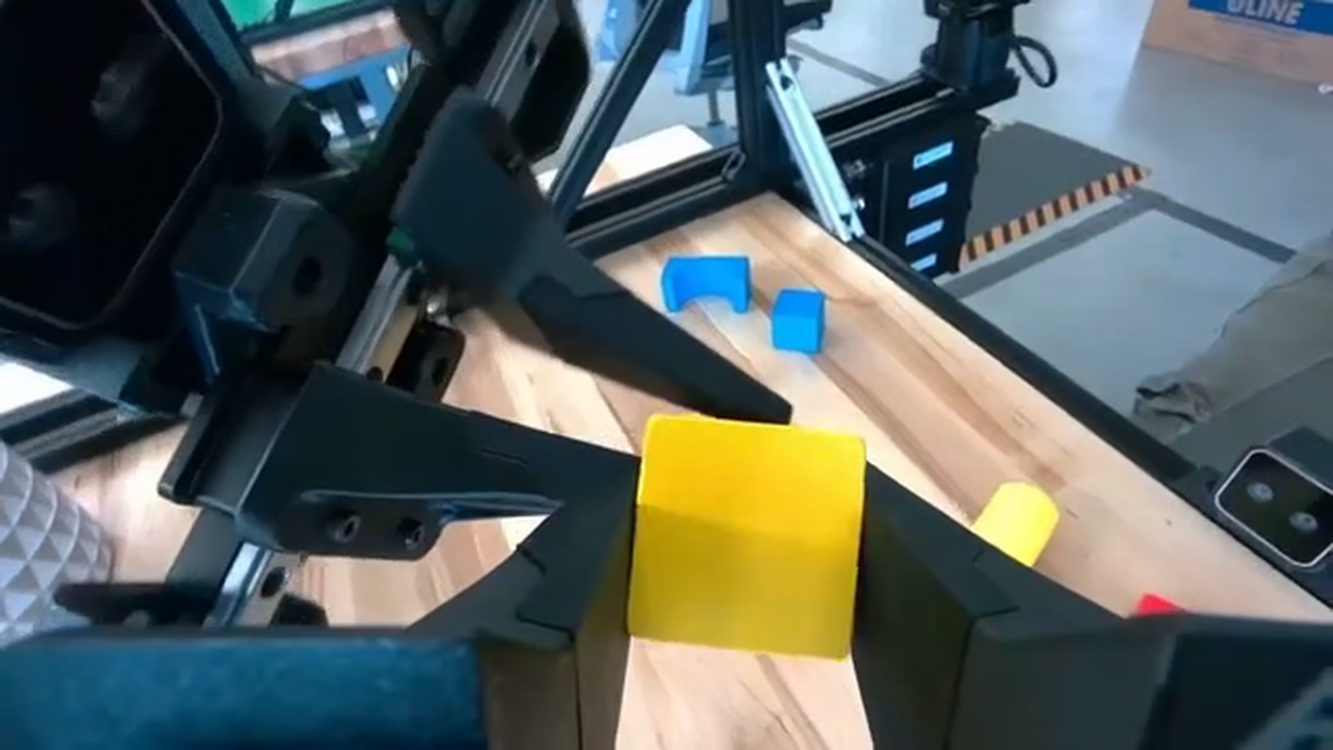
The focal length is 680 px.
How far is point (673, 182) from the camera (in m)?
0.61
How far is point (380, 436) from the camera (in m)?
0.11
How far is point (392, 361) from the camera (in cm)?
13.8
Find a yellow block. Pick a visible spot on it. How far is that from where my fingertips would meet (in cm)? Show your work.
Where the fingertips would meet: at (734, 499), depth ≈ 11.0 cm
Yellow block: at (752, 488), depth ≈ 8.2 cm
Forward = object depth − fingertip depth = 8.2 − 11.0 = -2.8 cm
Right of the fingertips ≈ 0.0 cm
Down from the fingertips ≈ -0.6 cm
Distance = √(forward² + right² + down²) = √((-2.8)² + 0.0² + (-0.6)²) = 2.9 cm
